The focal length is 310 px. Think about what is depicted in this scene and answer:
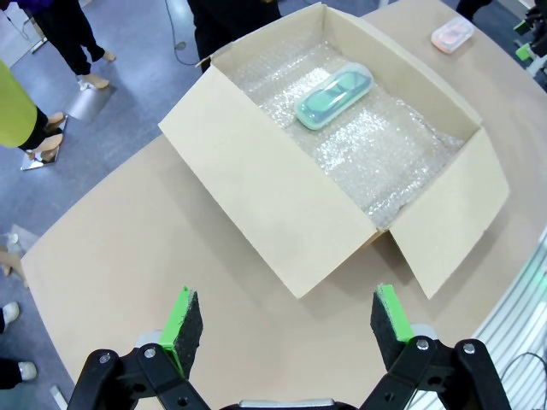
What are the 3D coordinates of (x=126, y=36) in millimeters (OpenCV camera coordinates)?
(-1106, -1305, 1889)

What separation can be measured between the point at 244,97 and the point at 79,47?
1612 mm

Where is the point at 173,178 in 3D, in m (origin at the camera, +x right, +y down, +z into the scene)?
(-0.164, -0.050, 0.489)

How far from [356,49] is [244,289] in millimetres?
468

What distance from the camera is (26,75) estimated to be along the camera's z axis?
74.20 inches

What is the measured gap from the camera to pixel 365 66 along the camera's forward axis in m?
0.525

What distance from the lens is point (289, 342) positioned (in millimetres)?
405

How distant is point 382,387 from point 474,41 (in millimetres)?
857

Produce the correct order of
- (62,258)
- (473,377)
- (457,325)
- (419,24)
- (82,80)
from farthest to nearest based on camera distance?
1. (82,80)
2. (419,24)
3. (62,258)
4. (457,325)
5. (473,377)

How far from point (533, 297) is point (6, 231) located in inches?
95.99

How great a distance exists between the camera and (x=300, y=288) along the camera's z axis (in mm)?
363

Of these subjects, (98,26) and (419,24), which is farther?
(98,26)

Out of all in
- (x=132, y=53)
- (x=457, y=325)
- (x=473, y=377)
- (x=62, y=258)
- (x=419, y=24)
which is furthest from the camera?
(x=132, y=53)

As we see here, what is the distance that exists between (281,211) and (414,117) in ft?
1.037

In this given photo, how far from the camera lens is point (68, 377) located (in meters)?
1.179

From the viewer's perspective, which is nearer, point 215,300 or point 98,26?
point 215,300

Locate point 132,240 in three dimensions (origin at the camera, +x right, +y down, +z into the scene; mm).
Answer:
(-223, 49, 458)

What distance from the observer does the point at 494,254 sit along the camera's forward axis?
0.426 meters

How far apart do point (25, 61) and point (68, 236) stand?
2862 mm

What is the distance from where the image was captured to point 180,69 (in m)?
1.730

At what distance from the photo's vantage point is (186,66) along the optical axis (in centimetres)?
173.3

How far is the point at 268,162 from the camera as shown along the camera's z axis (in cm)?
39.3

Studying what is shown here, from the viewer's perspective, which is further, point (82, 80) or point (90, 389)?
point (82, 80)
